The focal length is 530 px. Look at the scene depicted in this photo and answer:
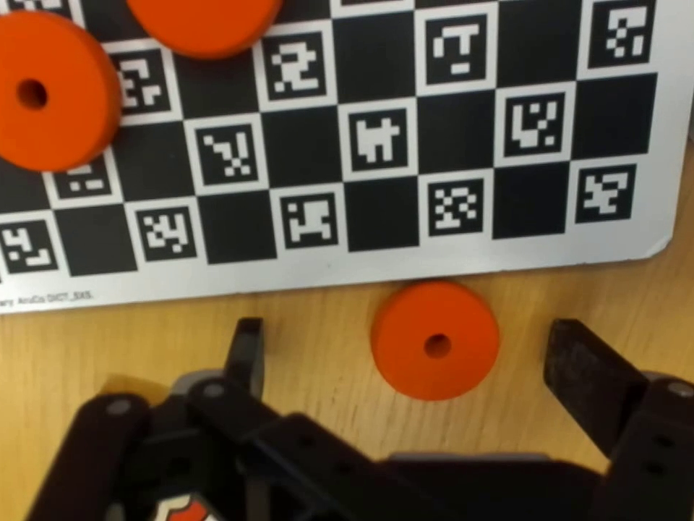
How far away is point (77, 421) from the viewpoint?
9.9cm

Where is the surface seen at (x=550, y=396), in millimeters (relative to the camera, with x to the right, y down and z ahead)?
(65, 43, 175)

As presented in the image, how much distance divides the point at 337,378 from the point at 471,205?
68 millimetres

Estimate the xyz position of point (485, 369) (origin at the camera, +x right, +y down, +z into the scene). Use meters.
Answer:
(0.041, 0.032, 0.160)

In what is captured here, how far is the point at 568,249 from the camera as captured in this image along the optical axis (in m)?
0.154

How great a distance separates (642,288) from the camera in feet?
0.547

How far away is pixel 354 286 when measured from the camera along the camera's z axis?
6.34 inches

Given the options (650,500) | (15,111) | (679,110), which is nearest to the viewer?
(650,500)

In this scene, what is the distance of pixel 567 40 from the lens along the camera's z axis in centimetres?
13.6

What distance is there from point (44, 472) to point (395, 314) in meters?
0.130

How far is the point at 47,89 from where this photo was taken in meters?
0.121

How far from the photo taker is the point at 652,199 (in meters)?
0.151

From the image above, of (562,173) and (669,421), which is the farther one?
(562,173)

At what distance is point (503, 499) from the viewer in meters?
0.088

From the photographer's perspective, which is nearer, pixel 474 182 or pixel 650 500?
pixel 650 500

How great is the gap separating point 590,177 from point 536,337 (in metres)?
0.051

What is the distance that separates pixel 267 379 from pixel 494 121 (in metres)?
0.101

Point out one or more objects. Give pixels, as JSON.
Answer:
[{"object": "orange ring", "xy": [435, 314]}]
